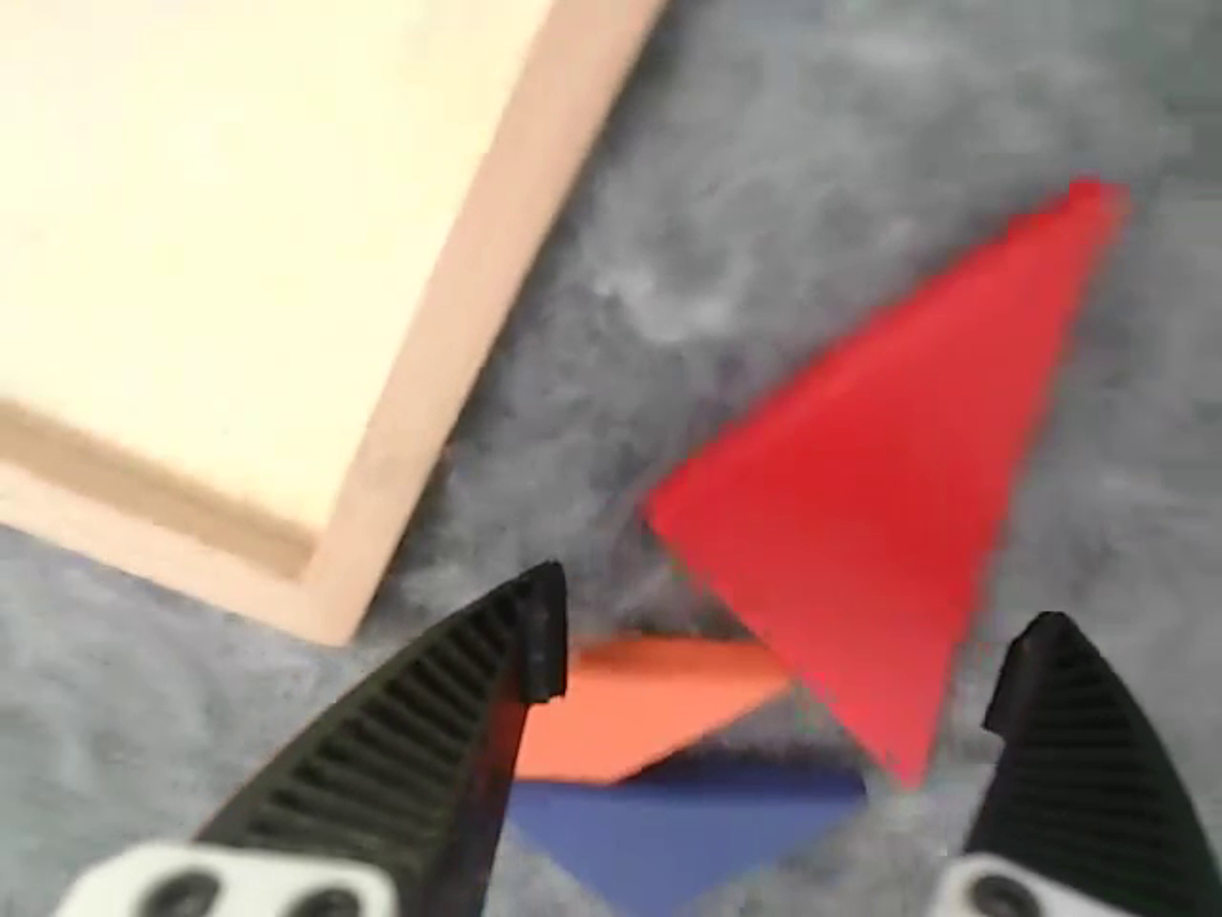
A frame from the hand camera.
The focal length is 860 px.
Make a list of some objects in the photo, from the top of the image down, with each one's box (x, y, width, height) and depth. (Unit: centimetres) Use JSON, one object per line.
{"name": "wooden tray", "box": [0, 0, 663, 644], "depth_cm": 10.8}
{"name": "red triangle block", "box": [647, 181, 480, 604], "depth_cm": 11.5}
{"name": "orange block", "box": [516, 638, 274, 145], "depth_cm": 13.1}
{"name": "blue triangle block", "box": [508, 760, 357, 157], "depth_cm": 14.4}

